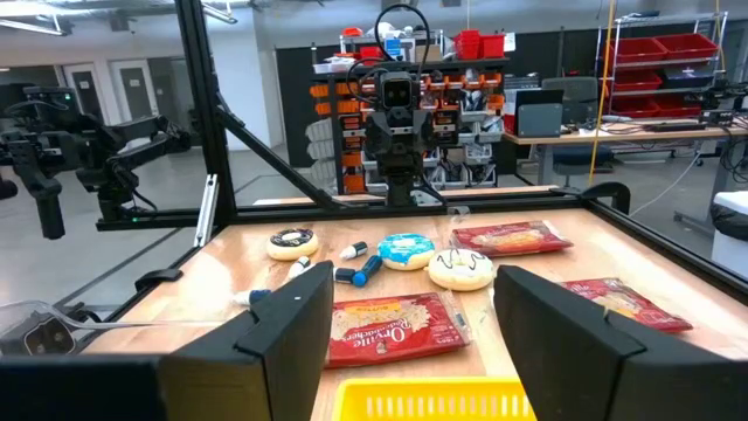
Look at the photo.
Query: On which side of the gripper's jaws does the red food packet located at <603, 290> appear in the photo, left or right?
Result: right
Query: Work out the camera-relative left/right, up/down and forward/back move that takes the red food packet located at <603, 290> to the spot where the doughnut located at <406, 249> is.
Result: 21.5 cm left, 3.5 cm up and 11.7 cm forward
